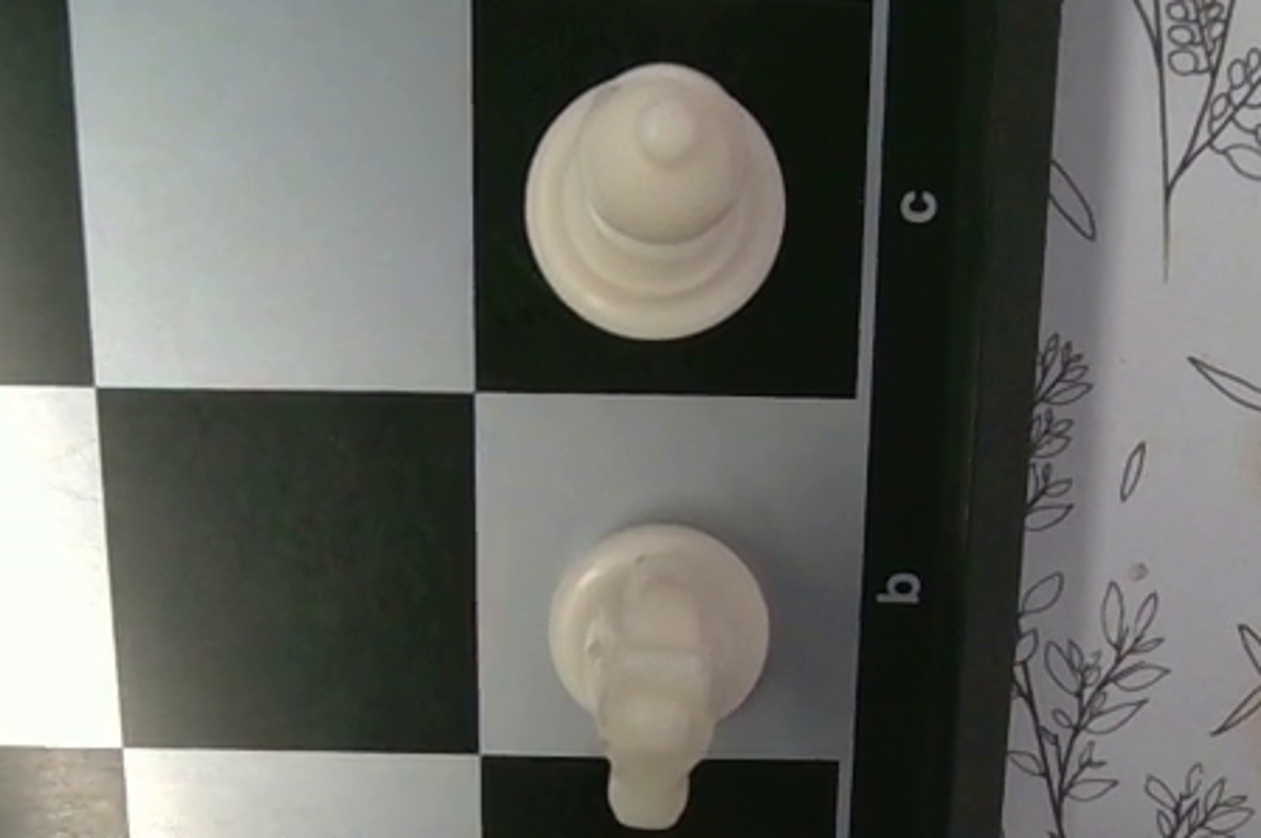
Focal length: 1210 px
Q1. How wide is the white pawn seen at x=651, y=189 where the fingers would close on it (mm)? Number only.
A1. 20

Q2. Judging from the image, how far is the board seen at x=63, y=434 from the white pawn seen at x=651, y=189 (mm)? Number only.
A2. 54

Q3. Estimate the distance from the camera to the board. Report lengths in mm. Number only.
A3. 101

Q4. how far away is the white pawn seen at x=651, y=189 from the camera in this shot
Report lengths in mm. Number only.
A4. 86

